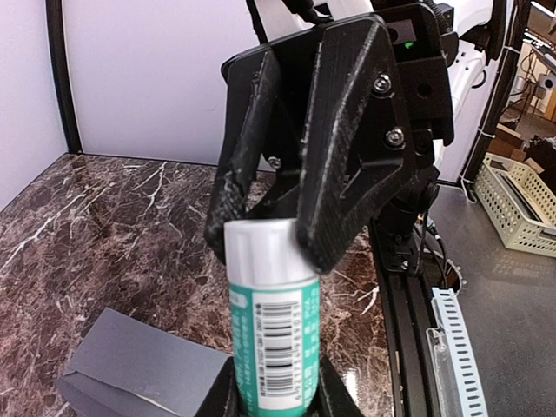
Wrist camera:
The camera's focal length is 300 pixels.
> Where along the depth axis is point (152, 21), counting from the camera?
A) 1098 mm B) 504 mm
B
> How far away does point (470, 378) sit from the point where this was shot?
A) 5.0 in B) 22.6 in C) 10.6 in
C
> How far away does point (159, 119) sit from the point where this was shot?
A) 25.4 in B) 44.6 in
A
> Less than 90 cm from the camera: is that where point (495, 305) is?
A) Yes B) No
A
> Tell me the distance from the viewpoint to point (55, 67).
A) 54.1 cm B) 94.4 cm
A
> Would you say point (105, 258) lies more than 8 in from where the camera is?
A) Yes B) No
A
